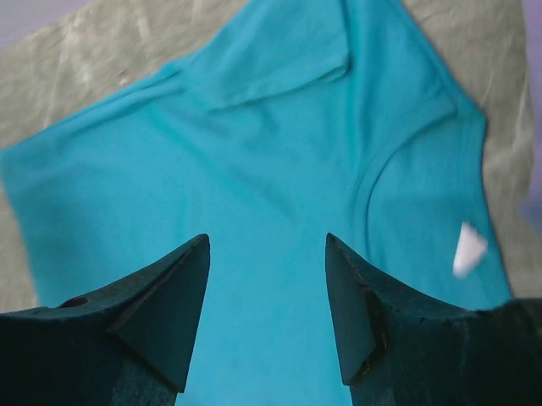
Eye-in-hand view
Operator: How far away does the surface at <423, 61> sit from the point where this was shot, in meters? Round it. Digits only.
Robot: 0.22
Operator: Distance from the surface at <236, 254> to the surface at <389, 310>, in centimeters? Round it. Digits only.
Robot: 25
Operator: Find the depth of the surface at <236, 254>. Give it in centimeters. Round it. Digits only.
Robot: 31
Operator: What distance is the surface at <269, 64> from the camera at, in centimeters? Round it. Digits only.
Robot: 27
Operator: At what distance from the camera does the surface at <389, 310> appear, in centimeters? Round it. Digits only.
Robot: 7
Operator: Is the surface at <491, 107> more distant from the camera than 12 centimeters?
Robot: yes
